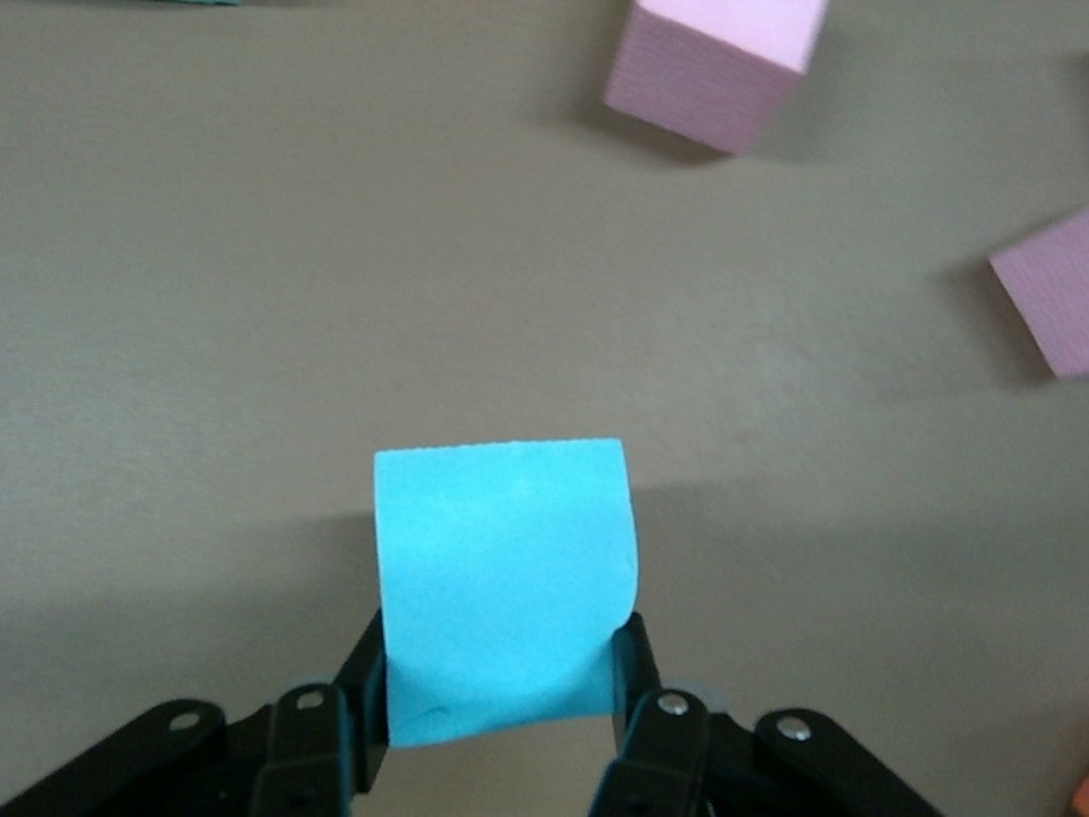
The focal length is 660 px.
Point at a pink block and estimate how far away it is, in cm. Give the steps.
Pixel: (705, 68)
Opposite edges: (625, 31), (798, 83)
Size in the image = sqrt((798 - 625)^2 + (83 - 31)^2) = 181 px
Actual size ≈ 6.2 cm
Distance = focal length * actual size / size in the image = 660 * 6.2 / 181 = 22.6 cm
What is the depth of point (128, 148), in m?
0.25
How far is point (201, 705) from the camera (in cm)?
11.1
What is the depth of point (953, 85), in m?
0.29
